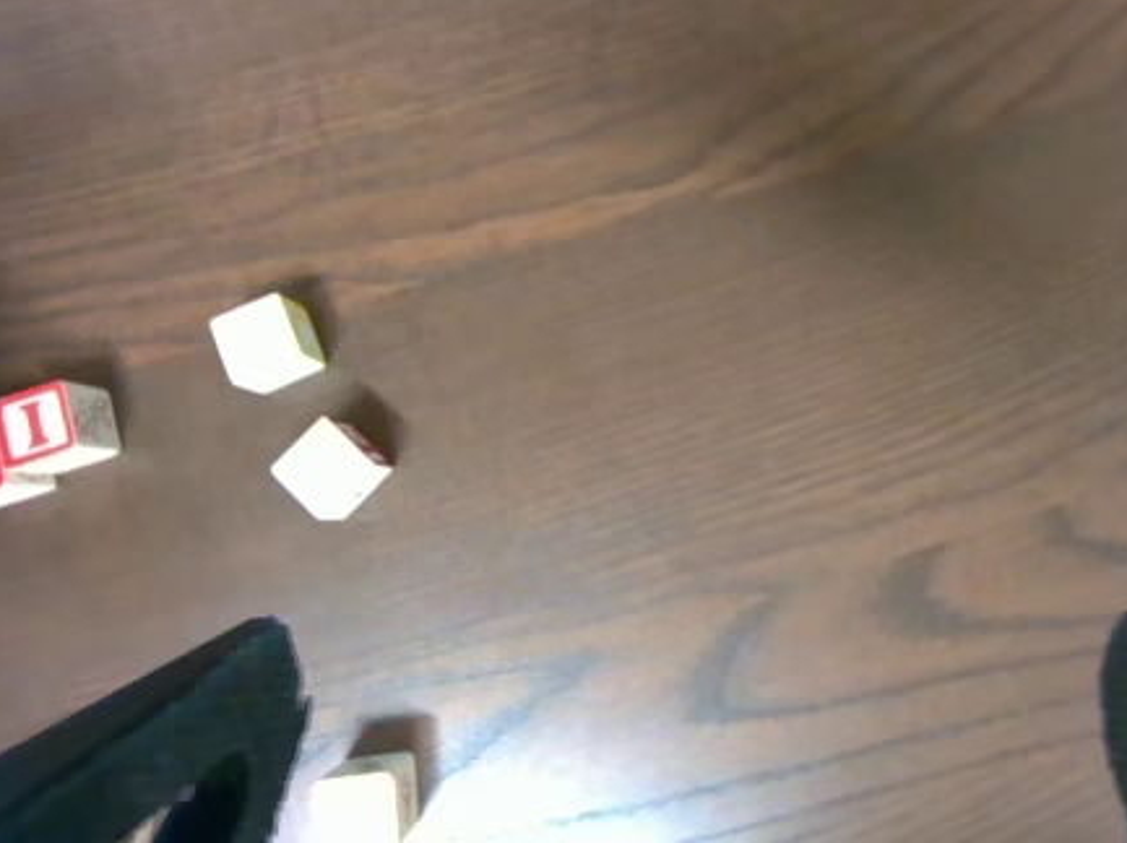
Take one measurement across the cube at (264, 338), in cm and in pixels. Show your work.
True span ≈ 3.8 cm
Edges: (250, 302), (284, 386)
Apparent span = sqrt((284 - 250)^2 + (386 - 302)^2) = 91 px
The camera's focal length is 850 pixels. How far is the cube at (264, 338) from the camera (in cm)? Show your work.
Distance from the camera = focal length * true span / apparent span = 850 * 3.8 / 91 = 35.5 cm
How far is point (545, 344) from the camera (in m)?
0.383
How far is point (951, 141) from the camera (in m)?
0.404
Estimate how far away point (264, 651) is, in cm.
9.0
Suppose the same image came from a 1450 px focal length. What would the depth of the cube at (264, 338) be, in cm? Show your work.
Distance from the camera = focal length * true span / apparent span = 1450 * 3.8 / 91 = 60.5 cm
